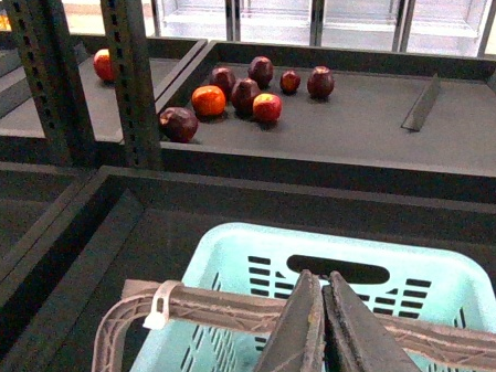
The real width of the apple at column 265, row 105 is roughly 6.9 cm.
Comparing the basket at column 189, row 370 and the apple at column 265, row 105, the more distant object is the apple.
